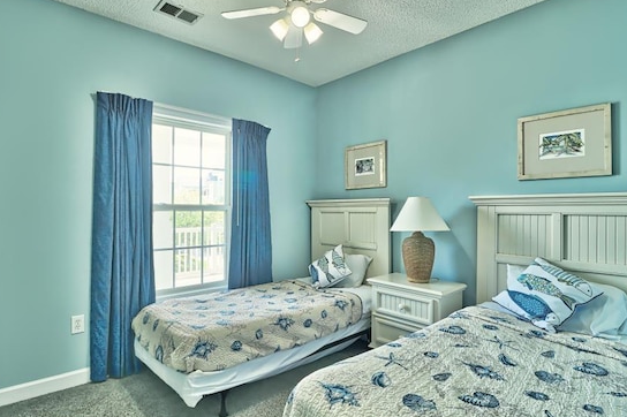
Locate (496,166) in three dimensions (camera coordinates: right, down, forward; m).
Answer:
(1.40, -0.32, 2.67)

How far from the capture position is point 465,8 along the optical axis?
8.28 feet

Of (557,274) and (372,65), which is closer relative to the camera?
(557,274)

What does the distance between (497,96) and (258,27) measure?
1.93 m

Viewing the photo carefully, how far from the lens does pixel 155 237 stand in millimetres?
2983

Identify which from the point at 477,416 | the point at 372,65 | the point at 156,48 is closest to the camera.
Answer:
the point at 477,416

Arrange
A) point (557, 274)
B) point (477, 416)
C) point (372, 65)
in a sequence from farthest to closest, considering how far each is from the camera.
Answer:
point (372, 65) → point (557, 274) → point (477, 416)

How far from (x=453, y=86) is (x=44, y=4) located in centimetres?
310

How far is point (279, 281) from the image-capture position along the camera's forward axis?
361cm

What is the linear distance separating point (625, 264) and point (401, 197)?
65.6 inches

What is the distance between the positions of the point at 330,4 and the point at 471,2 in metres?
0.99

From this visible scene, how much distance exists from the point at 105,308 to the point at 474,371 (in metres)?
2.48

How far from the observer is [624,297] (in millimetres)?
1949

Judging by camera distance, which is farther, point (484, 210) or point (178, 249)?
point (178, 249)

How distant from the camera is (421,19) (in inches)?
105

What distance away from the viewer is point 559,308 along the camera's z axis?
1.90m

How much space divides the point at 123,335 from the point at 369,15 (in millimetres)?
3027

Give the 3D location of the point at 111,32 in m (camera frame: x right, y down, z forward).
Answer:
(-1.56, -1.35, 2.72)

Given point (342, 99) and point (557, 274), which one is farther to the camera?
point (342, 99)

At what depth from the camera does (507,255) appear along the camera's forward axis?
2.50 m

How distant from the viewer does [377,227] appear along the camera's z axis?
11.1 ft

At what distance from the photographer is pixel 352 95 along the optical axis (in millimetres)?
3750

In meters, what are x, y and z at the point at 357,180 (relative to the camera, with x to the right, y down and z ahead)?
(0.47, -0.30, 3.68)
